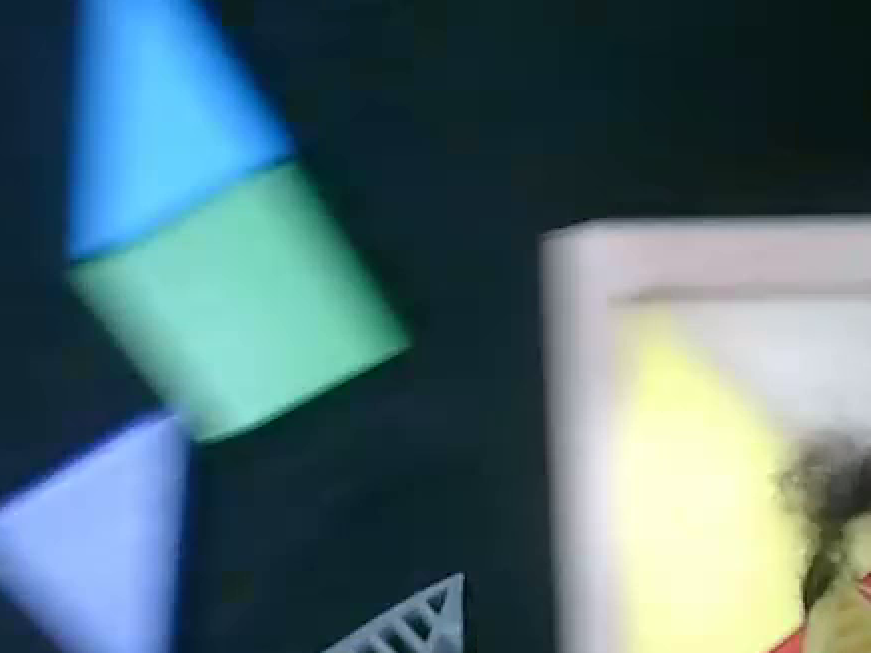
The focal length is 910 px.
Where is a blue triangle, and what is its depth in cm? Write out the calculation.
Position in the image: (175, 125)
Edge pixels: (77, 126), (283, 126)
Span in pixels = 283 - 77 = 206 px
Actual span: about 3.3 cm
Distance from the camera = focal length * actual span / span in pixels = 910 * 3.3 / 206 = 14.6 cm
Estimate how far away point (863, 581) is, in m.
0.177
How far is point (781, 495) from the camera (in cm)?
17.0
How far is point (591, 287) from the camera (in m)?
0.155
